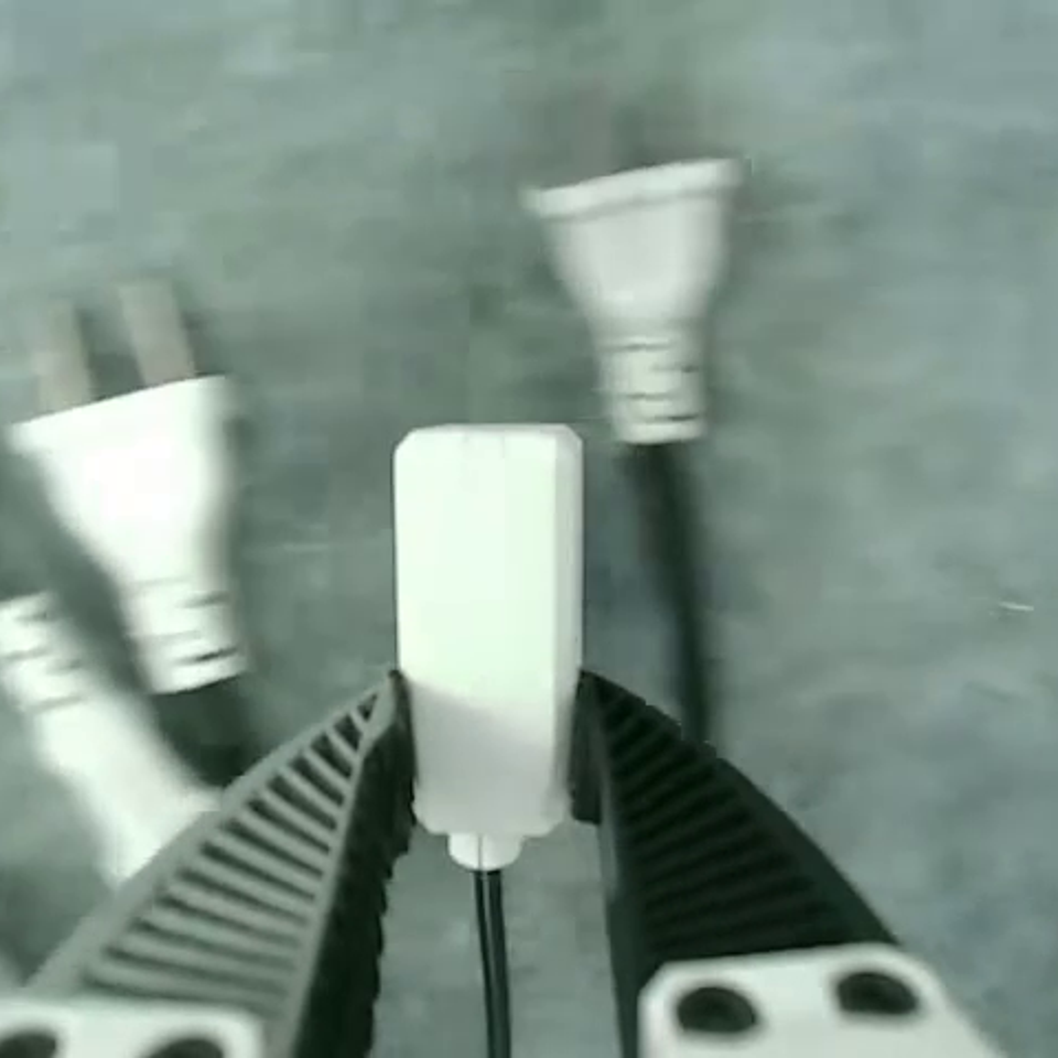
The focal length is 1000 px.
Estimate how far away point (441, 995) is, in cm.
14.8
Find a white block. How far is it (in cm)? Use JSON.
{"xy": [486, 598], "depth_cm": 11.8}
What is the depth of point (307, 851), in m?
0.091
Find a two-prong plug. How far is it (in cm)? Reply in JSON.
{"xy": [135, 532], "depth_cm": 13.0}
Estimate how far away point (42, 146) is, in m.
0.122
